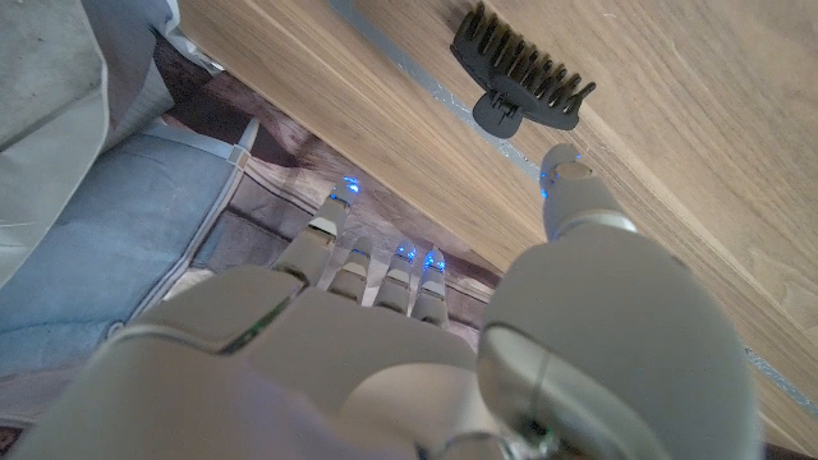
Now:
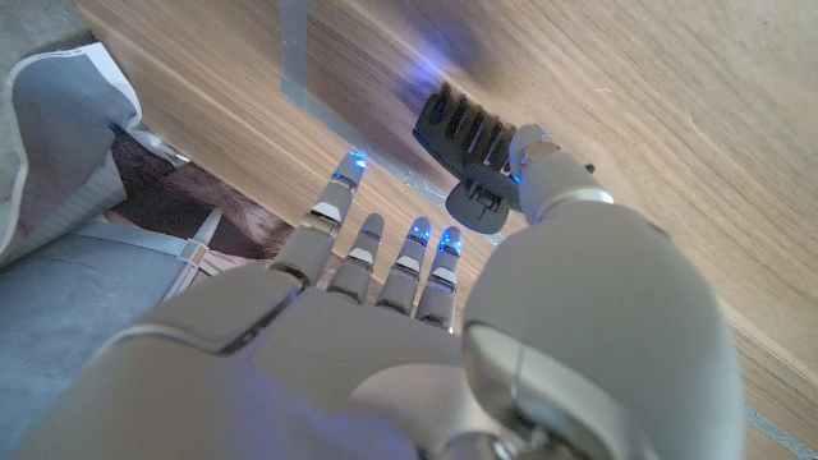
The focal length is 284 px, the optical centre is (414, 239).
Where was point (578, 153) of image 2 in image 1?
[584, 73]
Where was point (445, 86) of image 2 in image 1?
[480, 5]
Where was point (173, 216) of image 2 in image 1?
[218, 122]
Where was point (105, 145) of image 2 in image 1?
[150, 49]
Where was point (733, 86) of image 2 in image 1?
[706, 17]
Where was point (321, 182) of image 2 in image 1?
[353, 93]
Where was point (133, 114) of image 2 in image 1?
[169, 17]
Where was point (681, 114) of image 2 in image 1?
[667, 40]
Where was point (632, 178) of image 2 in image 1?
[624, 95]
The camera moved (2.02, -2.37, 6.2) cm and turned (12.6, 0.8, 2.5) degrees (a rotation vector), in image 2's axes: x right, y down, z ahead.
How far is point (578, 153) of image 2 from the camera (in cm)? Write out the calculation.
In image 1: (584, 73)
Lens distortion: small, but non-square pixels can throw off triangulation
Estimated depth ≈ 17.4 cm
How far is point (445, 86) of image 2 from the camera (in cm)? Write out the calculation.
In image 1: (480, 5)
Lens distortion: small, but non-square pixels can throw off triangulation
Estimated depth ≈ 17.8 cm
